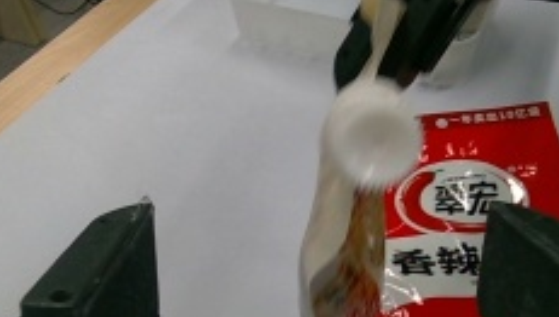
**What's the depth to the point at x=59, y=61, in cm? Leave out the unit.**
54.5

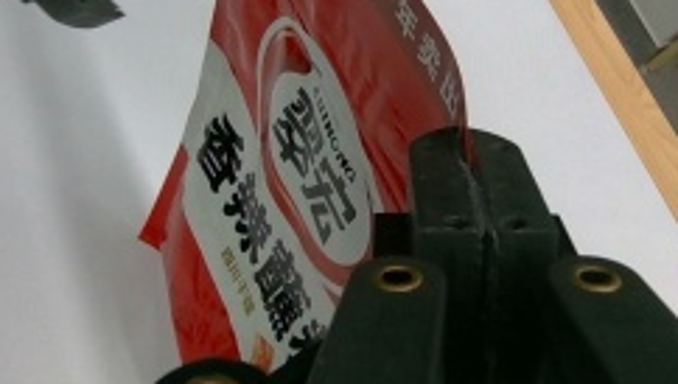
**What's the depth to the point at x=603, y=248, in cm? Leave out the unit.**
40.5

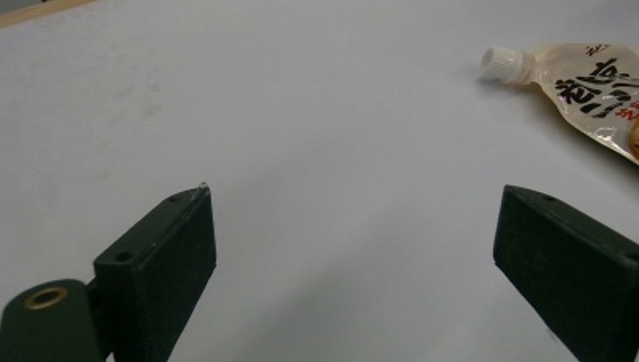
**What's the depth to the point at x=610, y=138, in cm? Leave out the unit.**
17.8

